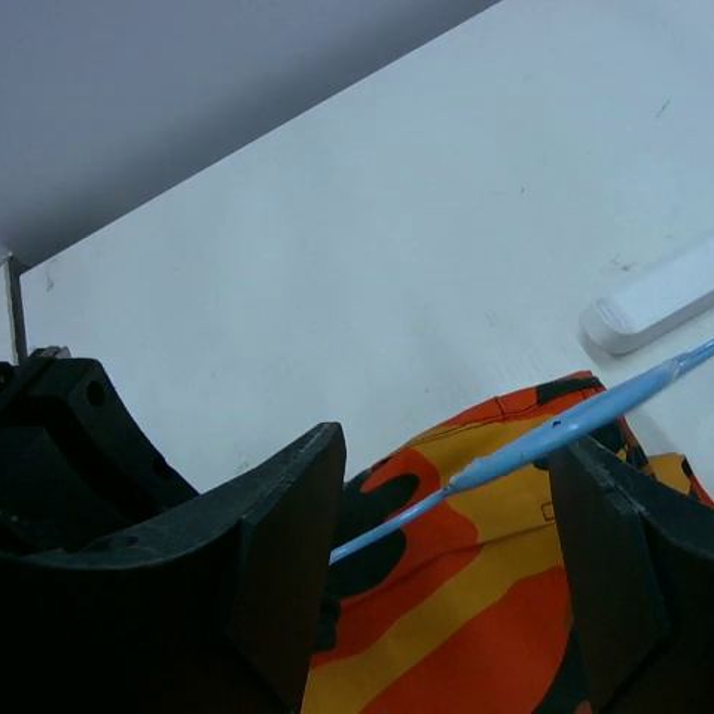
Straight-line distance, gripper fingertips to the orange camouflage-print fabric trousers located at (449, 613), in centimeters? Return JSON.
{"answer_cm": 14.7}

